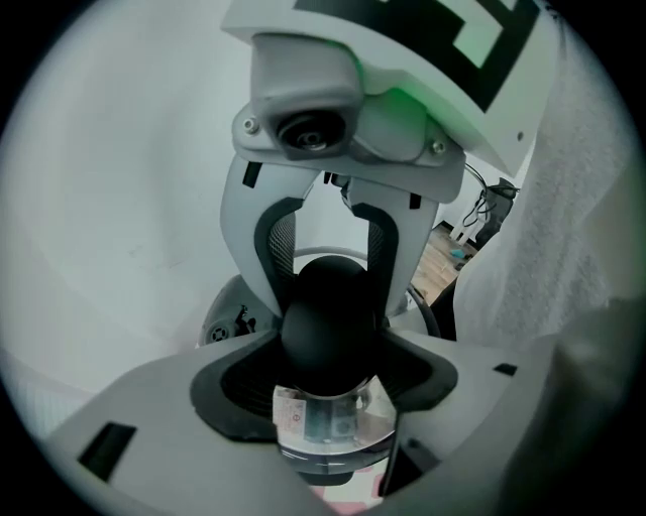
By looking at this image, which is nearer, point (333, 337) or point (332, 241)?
point (333, 337)

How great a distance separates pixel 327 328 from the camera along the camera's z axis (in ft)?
0.268

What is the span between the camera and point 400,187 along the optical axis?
0.069 meters

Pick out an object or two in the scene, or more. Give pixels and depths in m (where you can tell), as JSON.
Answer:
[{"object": "black rounded handle", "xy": [325, 303], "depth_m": 0.091}, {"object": "paper label", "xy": [294, 412]}]

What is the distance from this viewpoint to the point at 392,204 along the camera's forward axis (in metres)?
0.075

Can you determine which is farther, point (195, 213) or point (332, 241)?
point (332, 241)

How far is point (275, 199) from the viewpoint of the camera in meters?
0.076

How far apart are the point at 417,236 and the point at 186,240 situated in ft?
1.567

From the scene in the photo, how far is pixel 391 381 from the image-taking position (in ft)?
0.205

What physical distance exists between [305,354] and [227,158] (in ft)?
1.283

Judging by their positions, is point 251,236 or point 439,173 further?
point 251,236

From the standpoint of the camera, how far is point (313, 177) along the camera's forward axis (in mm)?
70

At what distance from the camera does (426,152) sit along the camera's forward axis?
53 millimetres

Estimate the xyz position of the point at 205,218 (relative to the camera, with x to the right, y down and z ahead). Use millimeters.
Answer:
(-298, -94, 317)

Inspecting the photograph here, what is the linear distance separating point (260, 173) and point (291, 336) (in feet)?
0.296

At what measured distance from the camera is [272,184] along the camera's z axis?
0.072m

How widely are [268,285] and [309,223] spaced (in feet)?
1.406

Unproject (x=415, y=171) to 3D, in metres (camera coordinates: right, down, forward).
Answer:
(0.045, -0.041, 0.063)
